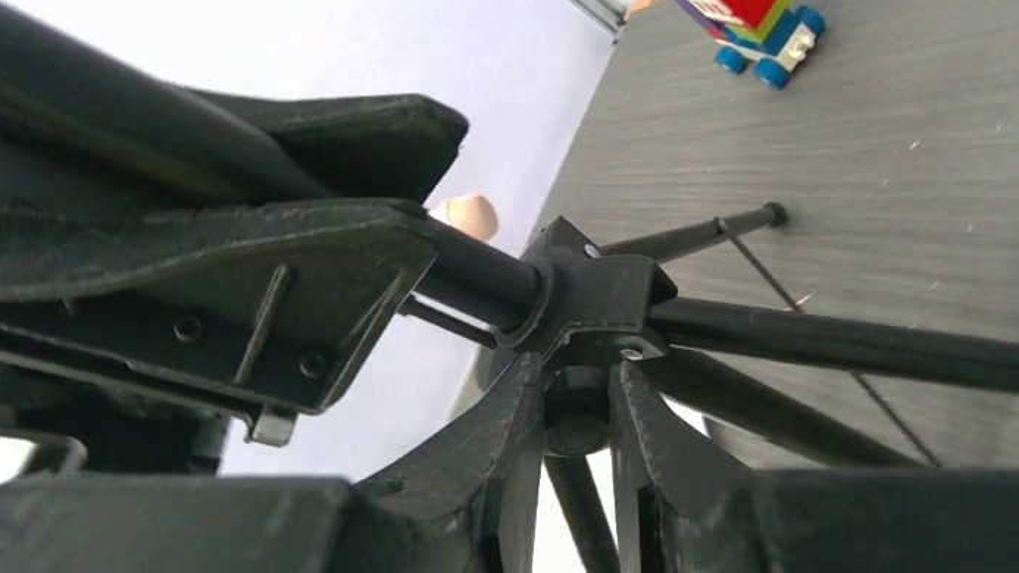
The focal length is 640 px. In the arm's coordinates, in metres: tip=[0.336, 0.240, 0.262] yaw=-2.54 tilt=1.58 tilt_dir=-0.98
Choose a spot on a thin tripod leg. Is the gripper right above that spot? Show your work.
Thin tripod leg: pixel (571, 478)
Going straight down, the gripper lands at: (575, 375)
Gap right in the image ≈ -0.036 m
Gap up in the image ≈ -0.005 m
Image right, in the arm's axes = (cos(yaw), sin(yaw)) = (cos(-2.54), sin(-2.54)) = (-0.824, -0.566)
Image up, in the arm's axes = (-sin(yaw), cos(yaw)) = (0.566, -0.824)
Move = gap right × image right + gap up × image up = -0.036 × (-0.824, -0.566) + (-0.005) × (0.566, -0.824) = (0.027, 0.024) m
Goal = tip + move = (0.336, 0.240) + (0.027, 0.024) = (0.363, 0.264) m
Length of the move = √(0.027² + 0.024²) = 0.036 m
Lined up (within 0.02 m)? 0.036 ≥ 0.02, so no
